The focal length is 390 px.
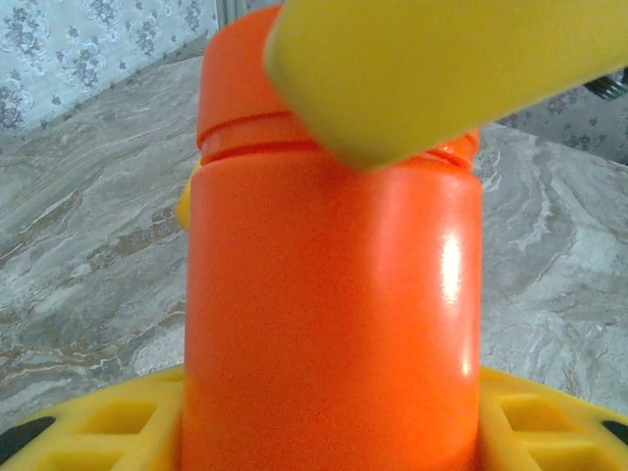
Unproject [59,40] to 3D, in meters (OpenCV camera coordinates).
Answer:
(-0.316, -0.238, 0.464)

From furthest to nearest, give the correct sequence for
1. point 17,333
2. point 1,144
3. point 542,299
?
point 1,144 → point 542,299 → point 17,333

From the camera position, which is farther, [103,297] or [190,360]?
[103,297]

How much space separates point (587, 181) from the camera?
1.687ft

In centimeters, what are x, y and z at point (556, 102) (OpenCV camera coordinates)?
(37.3, -20.9, 59.7)

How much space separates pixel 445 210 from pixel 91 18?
1.977ft

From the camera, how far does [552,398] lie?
0.220 feet

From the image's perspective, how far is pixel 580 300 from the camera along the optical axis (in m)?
0.382

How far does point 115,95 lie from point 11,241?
0.268 m

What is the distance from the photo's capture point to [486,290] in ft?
1.244

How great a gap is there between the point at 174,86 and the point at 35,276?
0.342m

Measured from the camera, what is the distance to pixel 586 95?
574 millimetres

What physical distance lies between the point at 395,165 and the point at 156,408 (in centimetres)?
5.6

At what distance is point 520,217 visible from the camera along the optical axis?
454mm

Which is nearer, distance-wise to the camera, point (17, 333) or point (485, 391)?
point (485, 391)

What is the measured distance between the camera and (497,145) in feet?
1.798

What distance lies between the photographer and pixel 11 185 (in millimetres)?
406

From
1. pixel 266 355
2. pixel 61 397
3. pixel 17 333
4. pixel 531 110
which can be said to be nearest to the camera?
pixel 266 355

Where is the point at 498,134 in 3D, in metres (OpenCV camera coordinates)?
(0.267, -0.150, 0.567)

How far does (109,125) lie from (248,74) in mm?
519

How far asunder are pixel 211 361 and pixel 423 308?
32 mm

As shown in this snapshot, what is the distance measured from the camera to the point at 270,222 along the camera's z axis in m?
0.053
